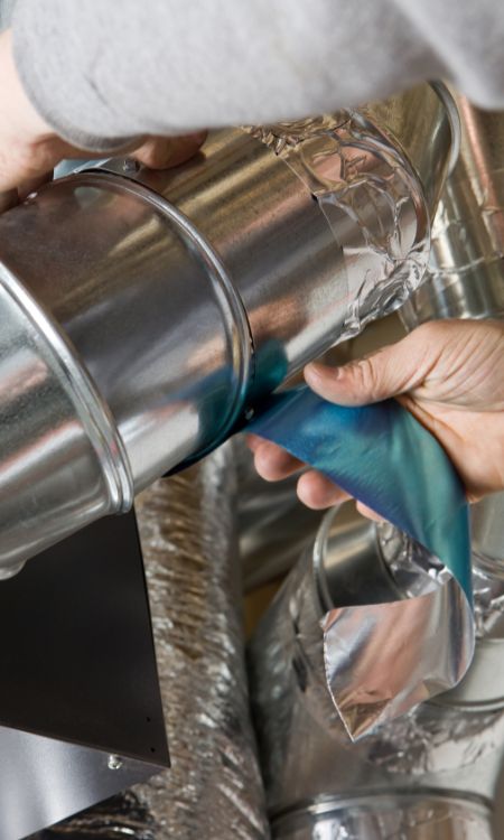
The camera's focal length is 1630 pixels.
Question: How far should the jaws open to grab the foil tape near <419, 509>?
Answer: 0.078 metres.

Question: What distance separates the foil tape near <419, 509> from the camera?
Answer: 0.780 metres.

